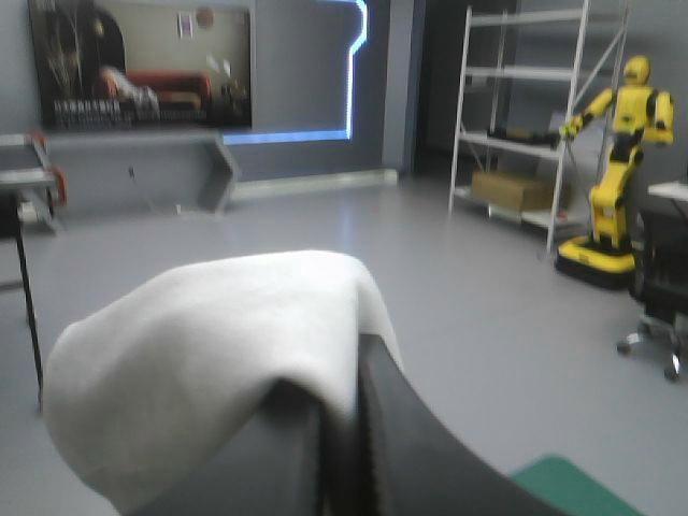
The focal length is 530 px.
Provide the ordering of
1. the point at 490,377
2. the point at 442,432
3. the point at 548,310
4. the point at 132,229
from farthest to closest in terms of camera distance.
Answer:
the point at 132,229 > the point at 548,310 > the point at 490,377 > the point at 442,432

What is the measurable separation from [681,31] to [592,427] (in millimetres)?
3003

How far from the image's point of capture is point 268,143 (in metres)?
5.092

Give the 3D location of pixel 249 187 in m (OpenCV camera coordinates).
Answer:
(-0.861, -0.423, 5.099)

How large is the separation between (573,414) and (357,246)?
6.500 feet

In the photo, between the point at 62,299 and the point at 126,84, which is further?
the point at 126,84

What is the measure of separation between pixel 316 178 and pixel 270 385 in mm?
5387

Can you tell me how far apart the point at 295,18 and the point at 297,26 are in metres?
0.066

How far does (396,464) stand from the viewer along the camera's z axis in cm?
6.9

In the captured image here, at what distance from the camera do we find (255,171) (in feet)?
16.728

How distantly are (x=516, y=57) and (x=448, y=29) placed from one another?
1038 mm

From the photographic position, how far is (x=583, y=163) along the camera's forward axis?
13.816 feet

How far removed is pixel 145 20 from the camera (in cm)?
413.6

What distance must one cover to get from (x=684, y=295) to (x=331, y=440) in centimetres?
285.1

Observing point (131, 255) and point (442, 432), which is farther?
point (131, 255)

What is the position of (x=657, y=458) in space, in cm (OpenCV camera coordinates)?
(112.9, 80.8, 190.8)

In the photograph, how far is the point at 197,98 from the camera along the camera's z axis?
450.2 centimetres

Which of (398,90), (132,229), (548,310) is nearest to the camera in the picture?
(548,310)

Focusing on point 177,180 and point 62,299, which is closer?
point 62,299

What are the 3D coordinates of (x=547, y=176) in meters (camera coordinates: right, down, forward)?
(1.756, -0.463, 4.511)

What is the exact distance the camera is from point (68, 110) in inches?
159.21

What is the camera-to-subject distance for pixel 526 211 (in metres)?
4.409

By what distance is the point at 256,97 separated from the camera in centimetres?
485.5
